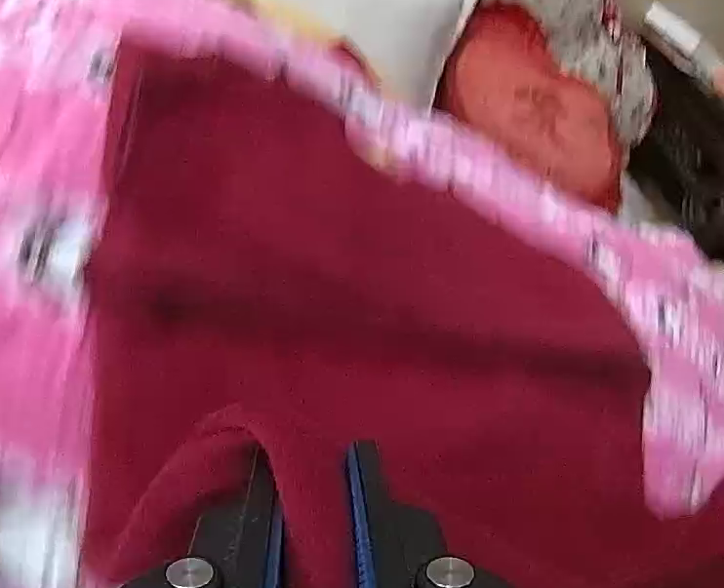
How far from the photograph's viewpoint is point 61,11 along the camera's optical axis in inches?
13.83

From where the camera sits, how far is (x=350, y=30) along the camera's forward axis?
0.760 m

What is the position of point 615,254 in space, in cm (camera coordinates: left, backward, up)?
(-27.3, -61.0, 4.3)

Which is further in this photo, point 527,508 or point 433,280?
point 433,280

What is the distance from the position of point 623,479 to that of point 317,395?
0.216 metres

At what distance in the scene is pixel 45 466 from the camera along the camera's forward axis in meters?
0.204

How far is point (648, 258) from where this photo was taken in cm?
64.2

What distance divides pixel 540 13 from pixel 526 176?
48.2 centimetres

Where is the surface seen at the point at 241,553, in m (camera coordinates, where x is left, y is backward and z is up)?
(0.017, -0.081, -0.038)

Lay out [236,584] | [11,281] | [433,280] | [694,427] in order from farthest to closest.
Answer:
[694,427], [433,280], [11,281], [236,584]

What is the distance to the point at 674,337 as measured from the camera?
59.0cm

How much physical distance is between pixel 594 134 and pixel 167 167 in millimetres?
897

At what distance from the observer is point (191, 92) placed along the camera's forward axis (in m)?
0.291

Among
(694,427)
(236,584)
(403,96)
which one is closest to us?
(236,584)

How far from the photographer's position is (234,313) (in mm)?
279

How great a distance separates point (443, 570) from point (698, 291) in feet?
2.602

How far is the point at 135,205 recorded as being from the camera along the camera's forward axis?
0.265m

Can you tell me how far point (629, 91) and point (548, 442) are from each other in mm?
1051

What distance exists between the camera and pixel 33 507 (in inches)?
7.55

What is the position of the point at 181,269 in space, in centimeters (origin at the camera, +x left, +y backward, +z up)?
(8.2, -26.7, 1.2)

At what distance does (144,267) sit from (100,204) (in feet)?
0.145

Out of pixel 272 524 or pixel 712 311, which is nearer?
pixel 272 524

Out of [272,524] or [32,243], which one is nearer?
[272,524]
